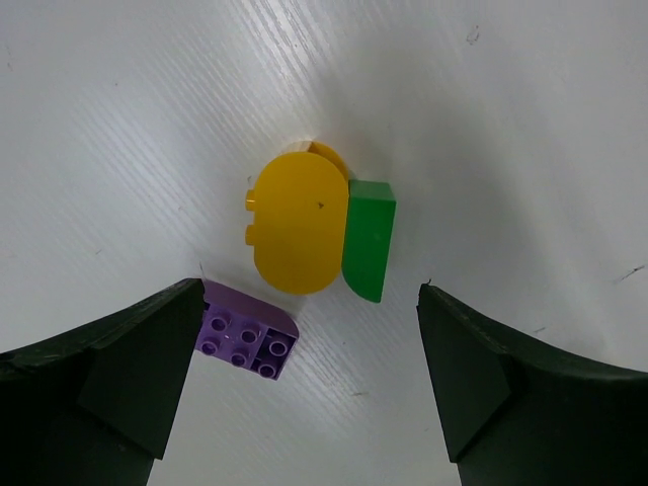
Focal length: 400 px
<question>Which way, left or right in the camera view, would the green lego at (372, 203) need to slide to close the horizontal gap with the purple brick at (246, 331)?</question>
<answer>Left.</answer>
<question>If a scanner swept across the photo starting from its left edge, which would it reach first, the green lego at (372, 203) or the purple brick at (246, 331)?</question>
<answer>The purple brick.</answer>
